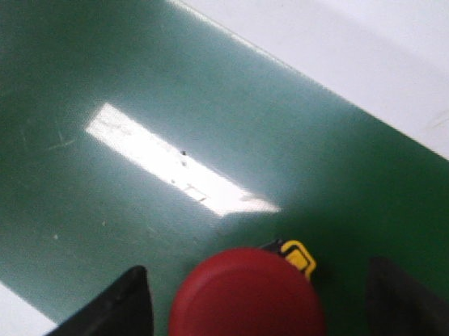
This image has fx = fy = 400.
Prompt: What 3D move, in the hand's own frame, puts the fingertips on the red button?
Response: left 0.5 cm, down 0.1 cm, back 1.3 cm

